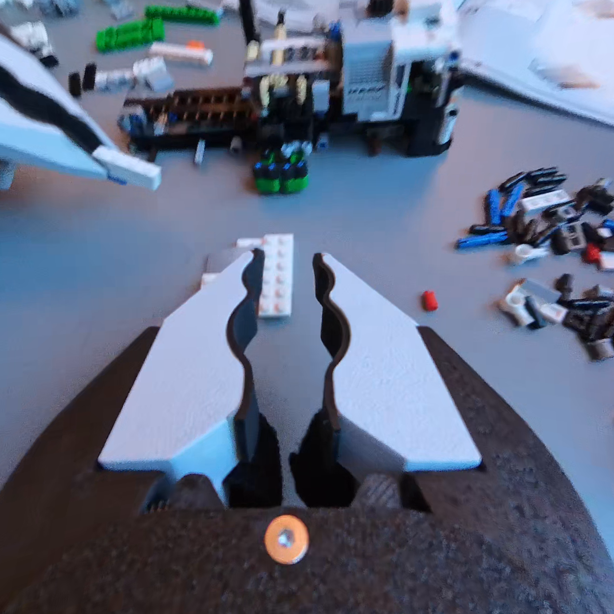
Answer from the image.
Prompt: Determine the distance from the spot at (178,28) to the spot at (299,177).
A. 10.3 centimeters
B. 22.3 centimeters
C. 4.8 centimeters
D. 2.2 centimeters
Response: B

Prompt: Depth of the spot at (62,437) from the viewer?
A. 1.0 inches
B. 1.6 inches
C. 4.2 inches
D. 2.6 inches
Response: D

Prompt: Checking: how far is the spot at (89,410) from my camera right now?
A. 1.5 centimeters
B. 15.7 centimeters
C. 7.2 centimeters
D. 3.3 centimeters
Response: C

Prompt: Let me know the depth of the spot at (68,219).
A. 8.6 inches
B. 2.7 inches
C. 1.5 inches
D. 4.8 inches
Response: A

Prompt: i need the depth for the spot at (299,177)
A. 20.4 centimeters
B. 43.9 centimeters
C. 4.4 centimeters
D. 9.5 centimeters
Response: A

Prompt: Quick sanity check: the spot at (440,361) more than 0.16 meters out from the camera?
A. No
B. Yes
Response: A

